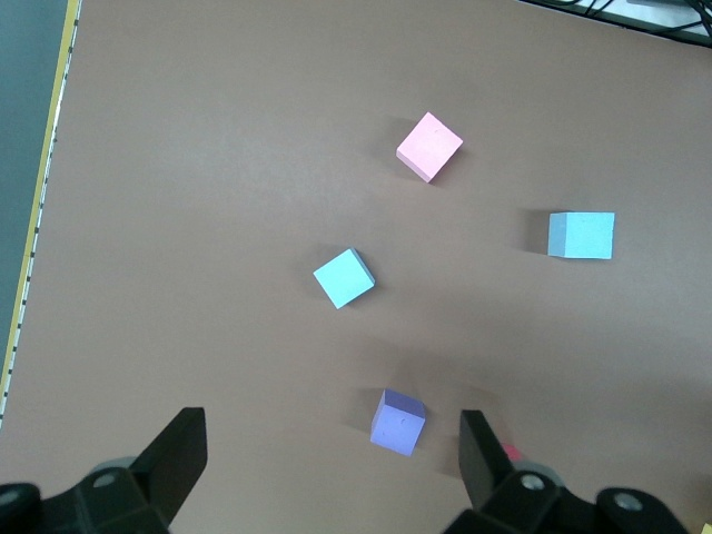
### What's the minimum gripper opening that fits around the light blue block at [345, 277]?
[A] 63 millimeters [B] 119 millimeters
[A] 63 millimeters

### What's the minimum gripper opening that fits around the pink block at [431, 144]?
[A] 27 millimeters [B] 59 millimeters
[B] 59 millimeters

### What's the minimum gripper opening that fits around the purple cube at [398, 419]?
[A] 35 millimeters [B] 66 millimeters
[B] 66 millimeters

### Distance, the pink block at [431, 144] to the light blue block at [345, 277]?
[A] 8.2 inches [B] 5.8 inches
[A] 8.2 inches

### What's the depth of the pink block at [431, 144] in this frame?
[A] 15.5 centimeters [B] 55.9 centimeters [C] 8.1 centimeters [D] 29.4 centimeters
[B] 55.9 centimeters

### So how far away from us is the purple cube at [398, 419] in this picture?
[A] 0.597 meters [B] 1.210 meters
[A] 0.597 meters

